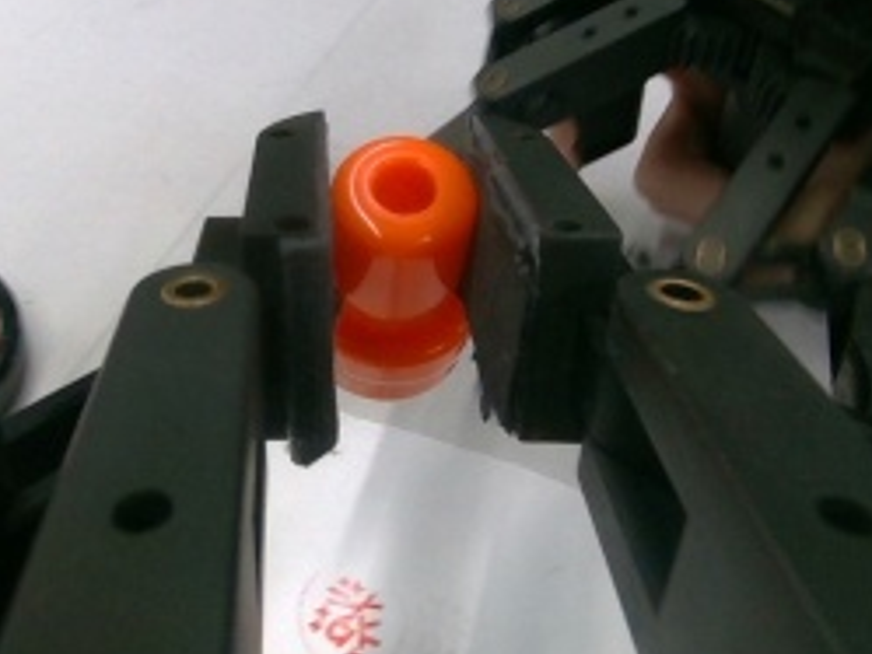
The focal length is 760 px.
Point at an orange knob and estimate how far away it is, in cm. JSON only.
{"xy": [400, 183], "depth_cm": 9.9}
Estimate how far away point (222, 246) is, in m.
0.089
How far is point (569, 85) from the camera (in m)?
0.172
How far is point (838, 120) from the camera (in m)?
0.143
